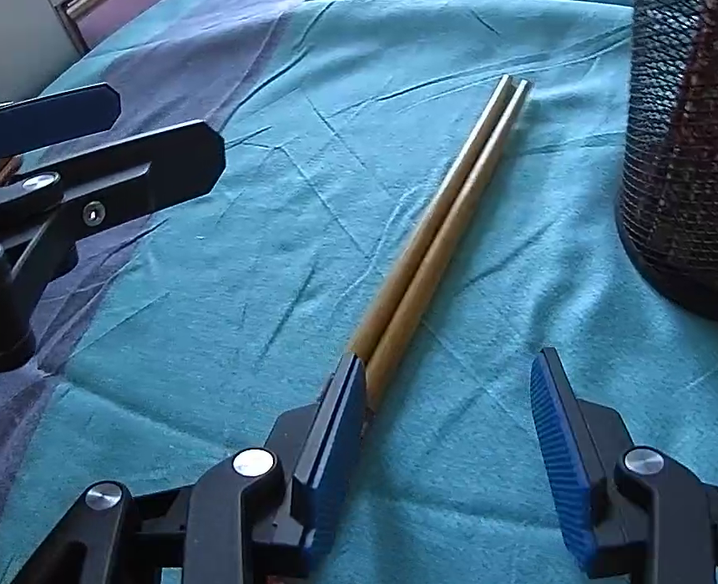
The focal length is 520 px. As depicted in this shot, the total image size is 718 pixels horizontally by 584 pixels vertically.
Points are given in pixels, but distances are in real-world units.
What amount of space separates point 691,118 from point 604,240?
2.20 inches

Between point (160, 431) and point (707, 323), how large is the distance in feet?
0.519

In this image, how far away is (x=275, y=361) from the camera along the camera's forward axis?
0.147 meters

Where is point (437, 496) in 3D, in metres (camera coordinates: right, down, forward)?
(0.017, 0.048, 0.112)

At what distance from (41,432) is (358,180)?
0.497ft

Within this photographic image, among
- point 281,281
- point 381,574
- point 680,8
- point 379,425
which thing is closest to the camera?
point 680,8

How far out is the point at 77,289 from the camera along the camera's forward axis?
0.195 meters

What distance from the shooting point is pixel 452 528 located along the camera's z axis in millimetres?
107

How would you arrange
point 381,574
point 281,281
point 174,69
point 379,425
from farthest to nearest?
point 174,69
point 281,281
point 379,425
point 381,574

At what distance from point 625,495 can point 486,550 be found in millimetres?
43

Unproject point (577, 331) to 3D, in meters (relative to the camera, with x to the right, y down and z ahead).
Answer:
(0.056, 0.011, 0.124)

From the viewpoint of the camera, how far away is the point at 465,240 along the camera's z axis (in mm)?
152

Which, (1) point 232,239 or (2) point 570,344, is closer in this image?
(2) point 570,344

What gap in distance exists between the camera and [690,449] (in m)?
0.097

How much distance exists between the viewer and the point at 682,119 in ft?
0.286

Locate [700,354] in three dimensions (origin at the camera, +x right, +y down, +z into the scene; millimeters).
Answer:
(85, 18, 108)

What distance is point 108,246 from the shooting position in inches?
8.02

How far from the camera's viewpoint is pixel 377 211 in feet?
0.555

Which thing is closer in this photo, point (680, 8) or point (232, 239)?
point (680, 8)

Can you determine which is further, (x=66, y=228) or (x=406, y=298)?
(x=406, y=298)

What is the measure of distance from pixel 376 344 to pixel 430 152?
0.080 m

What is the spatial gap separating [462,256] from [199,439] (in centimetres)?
9.4

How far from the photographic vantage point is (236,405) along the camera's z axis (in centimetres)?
14.2
